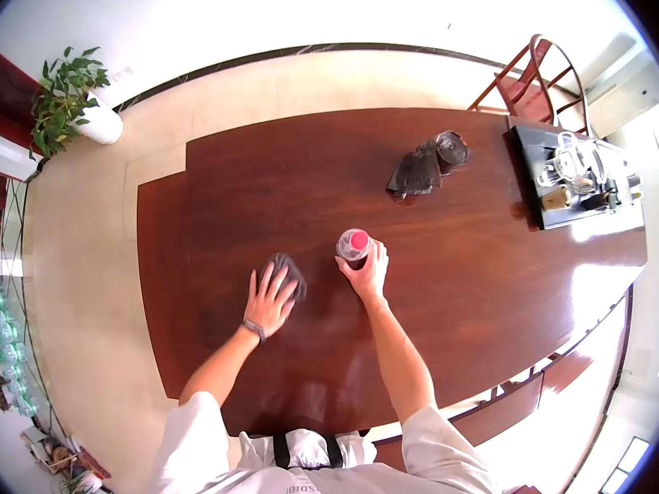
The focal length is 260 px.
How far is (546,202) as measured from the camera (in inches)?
23.17

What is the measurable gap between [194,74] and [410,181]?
184.2 cm

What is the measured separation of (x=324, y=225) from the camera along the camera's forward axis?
61.1 cm

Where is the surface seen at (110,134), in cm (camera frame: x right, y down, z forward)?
(-165.6, -87.2, 124.7)

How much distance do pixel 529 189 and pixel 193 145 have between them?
1.067 metres

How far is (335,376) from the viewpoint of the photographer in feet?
2.526

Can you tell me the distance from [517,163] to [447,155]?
1.457 feet

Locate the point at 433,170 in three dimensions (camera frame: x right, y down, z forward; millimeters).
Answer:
(229, -166, 503)

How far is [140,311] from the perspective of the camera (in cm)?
147.4

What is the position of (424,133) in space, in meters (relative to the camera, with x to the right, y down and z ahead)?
(0.278, -0.323, 0.643)

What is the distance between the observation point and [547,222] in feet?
1.934

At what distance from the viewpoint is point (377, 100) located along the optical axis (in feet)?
4.729

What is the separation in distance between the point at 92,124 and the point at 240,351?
79.38 inches

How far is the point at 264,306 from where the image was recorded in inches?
21.59

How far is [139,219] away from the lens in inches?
32.75

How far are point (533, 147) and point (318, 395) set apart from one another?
1090mm

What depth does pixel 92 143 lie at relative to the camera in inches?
50.66
